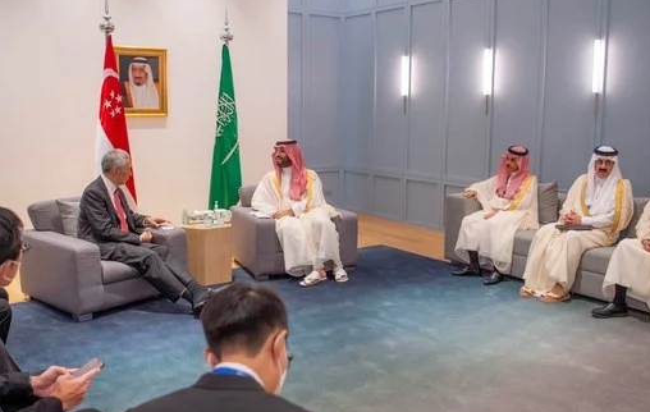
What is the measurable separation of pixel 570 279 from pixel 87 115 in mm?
4139

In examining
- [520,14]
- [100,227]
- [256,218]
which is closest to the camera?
[100,227]

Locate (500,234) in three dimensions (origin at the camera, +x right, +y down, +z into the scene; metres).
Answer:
(1.44, 0.24, 5.95)

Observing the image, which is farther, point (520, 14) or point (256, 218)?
point (520, 14)

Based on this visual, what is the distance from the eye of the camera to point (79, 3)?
6.02 metres

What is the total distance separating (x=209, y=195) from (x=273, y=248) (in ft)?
4.10

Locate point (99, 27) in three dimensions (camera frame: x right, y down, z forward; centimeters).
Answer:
(-191, -150, 609)

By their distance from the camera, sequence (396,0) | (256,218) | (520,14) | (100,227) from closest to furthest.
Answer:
(100,227) < (256,218) < (520,14) < (396,0)

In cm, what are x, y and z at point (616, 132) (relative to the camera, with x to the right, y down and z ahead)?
(253, -64, 638)

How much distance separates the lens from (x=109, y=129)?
19.6ft

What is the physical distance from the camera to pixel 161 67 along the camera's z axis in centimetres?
647

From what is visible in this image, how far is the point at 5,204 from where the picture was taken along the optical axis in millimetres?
5849

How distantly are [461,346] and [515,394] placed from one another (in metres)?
0.73

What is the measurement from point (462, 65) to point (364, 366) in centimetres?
452

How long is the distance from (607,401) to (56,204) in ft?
12.9

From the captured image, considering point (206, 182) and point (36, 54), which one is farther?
point (206, 182)

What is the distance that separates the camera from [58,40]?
595 cm

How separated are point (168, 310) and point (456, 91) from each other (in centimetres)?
419

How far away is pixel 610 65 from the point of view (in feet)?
20.9

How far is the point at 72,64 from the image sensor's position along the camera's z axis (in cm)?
603

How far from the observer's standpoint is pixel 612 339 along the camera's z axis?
4.58 metres

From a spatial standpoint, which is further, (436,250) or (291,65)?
(291,65)

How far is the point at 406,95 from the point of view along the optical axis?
845 centimetres
